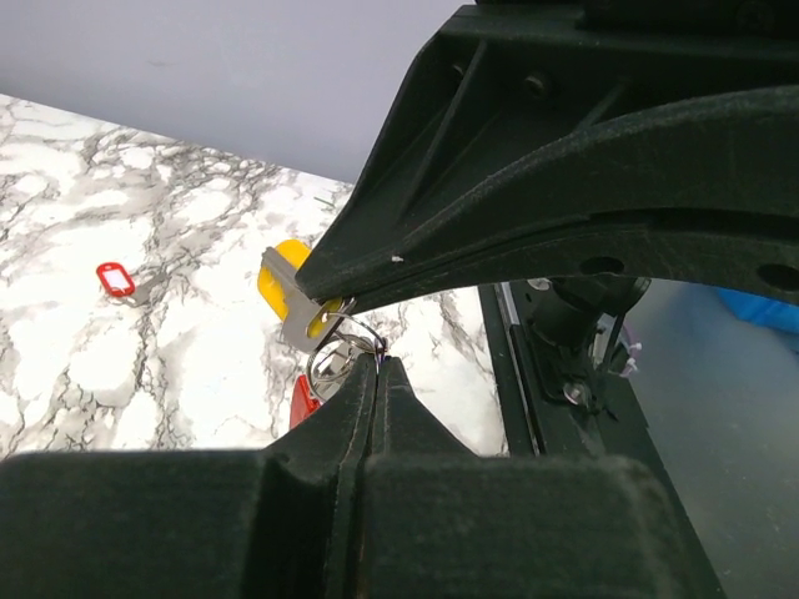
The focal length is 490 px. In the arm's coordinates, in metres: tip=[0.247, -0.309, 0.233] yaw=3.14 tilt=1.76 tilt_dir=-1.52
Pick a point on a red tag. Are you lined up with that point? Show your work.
Red tag: pixel (117, 283)
Where the gripper would land if lowered straight down: (382, 366)
Error right in the picture ≈ -0.201 m
Error up in the picture ≈ 0.244 m
Picture right, in the arm's axes = (cos(yaw), sin(yaw)) = (cos(3.14), sin(3.14)) = (-1.000, 0.002)
Picture up, in the arm's axes = (-sin(yaw), cos(yaw)) = (-0.002, -1.000)
Move = error right × picture right + error up × picture up = -0.201 × (-1.000, 0.002) + 0.244 × (-0.002, -1.000) = (0.201, -0.244) m
Goal = tip + move = (0.247, -0.309) + (0.201, -0.244) = (0.448, -0.553) m
Length of the move = √(0.201² + (-0.244)²) = 0.316 m
Lined up (within 0.02 m)? 0.316 ≥ 0.02, so no
